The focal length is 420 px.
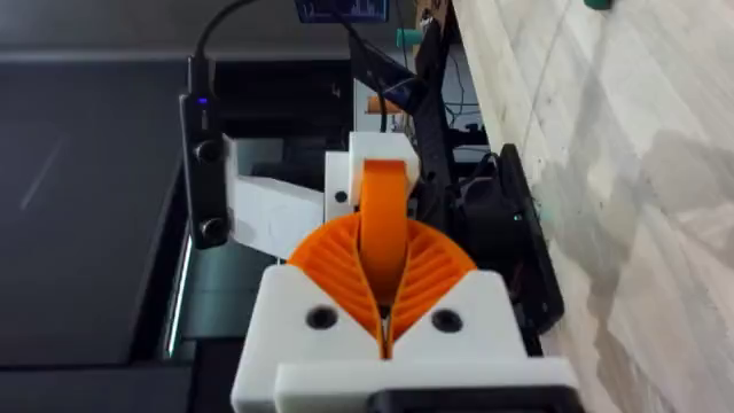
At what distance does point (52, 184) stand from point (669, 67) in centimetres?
347.9

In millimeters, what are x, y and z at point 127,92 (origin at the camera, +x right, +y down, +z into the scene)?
(-1894, -841, 3254)

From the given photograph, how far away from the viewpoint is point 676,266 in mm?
228

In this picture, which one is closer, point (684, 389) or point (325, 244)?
point (325, 244)

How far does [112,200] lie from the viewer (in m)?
2.792

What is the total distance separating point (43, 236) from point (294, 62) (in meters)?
2.245

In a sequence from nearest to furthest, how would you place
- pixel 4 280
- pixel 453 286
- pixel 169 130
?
pixel 453 286
pixel 4 280
pixel 169 130

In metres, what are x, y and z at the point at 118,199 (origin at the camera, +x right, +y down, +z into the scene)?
(-1.691, -0.009, 2.800)

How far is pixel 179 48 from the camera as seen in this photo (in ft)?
11.195

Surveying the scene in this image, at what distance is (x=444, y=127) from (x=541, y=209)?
58.9 cm

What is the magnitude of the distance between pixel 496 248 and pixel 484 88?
0.892 ft

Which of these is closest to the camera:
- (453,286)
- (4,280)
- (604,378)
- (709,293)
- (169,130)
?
(453,286)

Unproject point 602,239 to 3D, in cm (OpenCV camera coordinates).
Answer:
(16.5, 2.8, 30.0)

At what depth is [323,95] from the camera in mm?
3508

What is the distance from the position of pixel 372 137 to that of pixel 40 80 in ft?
13.275

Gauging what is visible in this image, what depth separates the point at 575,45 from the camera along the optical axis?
0.330 m

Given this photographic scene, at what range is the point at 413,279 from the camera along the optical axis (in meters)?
0.132

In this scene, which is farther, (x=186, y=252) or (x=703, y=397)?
(x=186, y=252)

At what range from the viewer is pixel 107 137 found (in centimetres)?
303.6

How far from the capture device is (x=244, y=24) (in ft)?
10.774

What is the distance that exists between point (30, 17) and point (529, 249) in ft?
13.250

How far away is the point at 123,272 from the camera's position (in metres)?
2.543

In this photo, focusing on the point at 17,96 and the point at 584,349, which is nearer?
the point at 584,349
